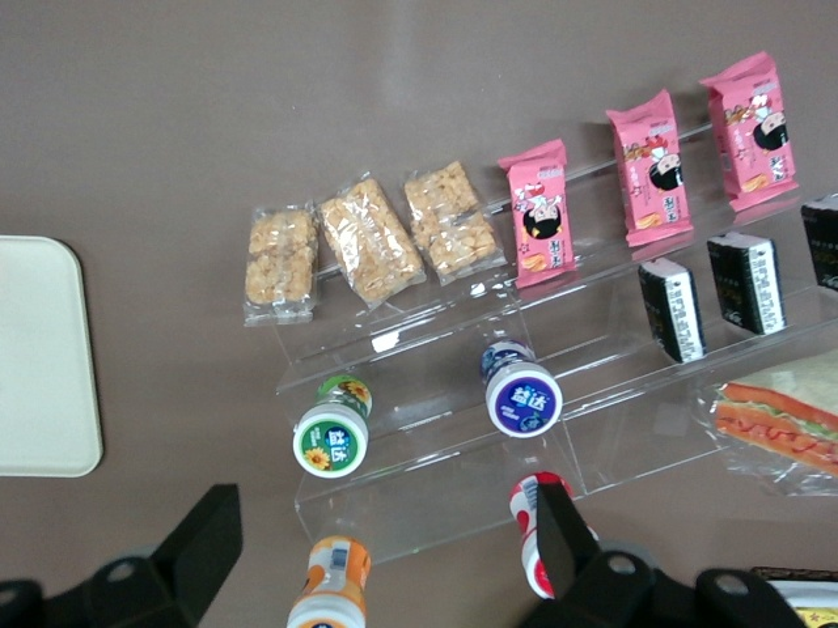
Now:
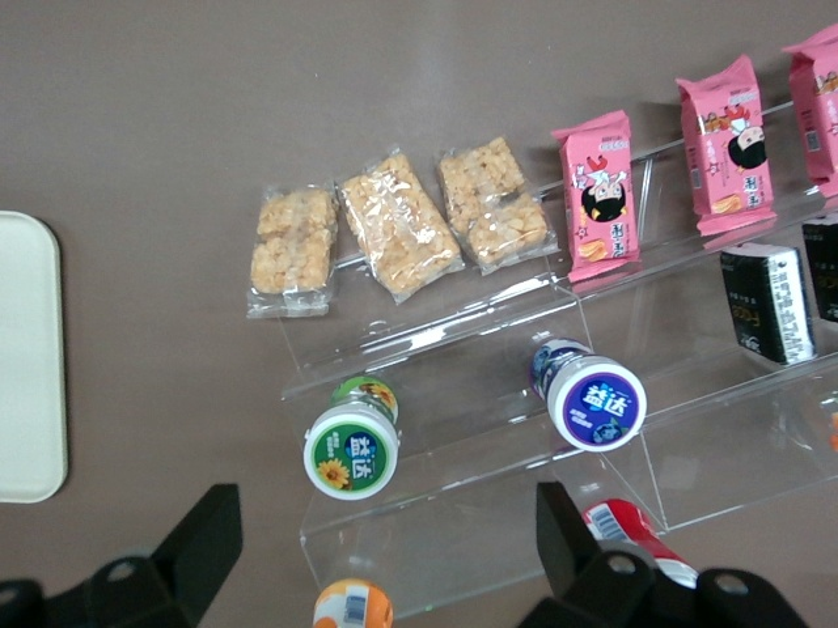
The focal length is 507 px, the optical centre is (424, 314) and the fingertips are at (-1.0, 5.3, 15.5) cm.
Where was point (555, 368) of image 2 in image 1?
[494, 369]
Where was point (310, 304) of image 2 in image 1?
[297, 312]
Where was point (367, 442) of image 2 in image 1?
[342, 434]
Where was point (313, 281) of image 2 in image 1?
[298, 294]
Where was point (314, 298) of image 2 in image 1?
[300, 308]
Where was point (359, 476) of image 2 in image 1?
[337, 460]
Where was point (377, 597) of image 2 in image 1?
[357, 549]
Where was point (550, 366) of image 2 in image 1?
[491, 367]
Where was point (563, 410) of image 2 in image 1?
[496, 406]
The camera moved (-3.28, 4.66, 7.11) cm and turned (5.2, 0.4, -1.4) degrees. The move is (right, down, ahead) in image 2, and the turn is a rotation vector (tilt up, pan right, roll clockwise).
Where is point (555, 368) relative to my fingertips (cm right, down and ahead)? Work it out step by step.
Same point in image 1: (494, 369)
Lens distortion: small
Without the rotation = (494, 369) rotated by (-5.2, -0.4, 1.4) degrees = (489, 418)
Parallax in x = 489 − 555 = -66 px
Pixels from centre = 489 − 424 = 65 px
Depth = (focal length × move right − pixels from centre × move ahead) / parallax = (507 × (-3.28) − 65 × 7.11) / (-66) = (-1662.96 − 462.15) / (-66) = -2125.11 / (-66) = 32.2 cm
Right of the camera = (x − centre x) × depth / focal length = (555 − 424) × 32.2 / 507 = 8.3 cm
Down from the camera = (y − centre y) × depth / focal length = (368 − 314) × 32.2 / 507 = 3.4 cm
Offset = (right, down, depth) − fingertips = (8.3, 3.4, 32.2) − (-1.0, 5.3, 15.5) = (9.3, -1.9, 16.7) cm
Between the fingers? no
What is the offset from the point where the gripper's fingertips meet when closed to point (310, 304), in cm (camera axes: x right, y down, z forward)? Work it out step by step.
Same point in image 1: (297, 312)
Lens distortion: small
Without the rotation = (297, 312) rotated by (-5.2, -0.4, 1.4) degrees = (292, 355)
Parallax in y = 355 − 304 = 51 px
Pixels from centre = 355 − 314 = 41 px
Depth = (focal length × move down − pixels from centre × move ahead) / parallax = (507 × 4.66 − 41 × 7.11) / 51 = (2362.62 − 291.51) / 51 = 2071.11 / 51 = 40.6 cm
Right of the camera = (x − centre x) × depth / focal length = (310 − 424) × 40.6 / 507 = -9.1 cm
Down from the camera = (y − centre y) × depth / focal length = (304 − 314) × 40.6 / 507 = -0.8 cm
Offset = (right, down, depth) − fingertips = (-9.1, -0.8, 40.6) − (-1.0, 5.3, 15.5) = (-8.1, -6.1, 25.1) cm
Between the fingers? no
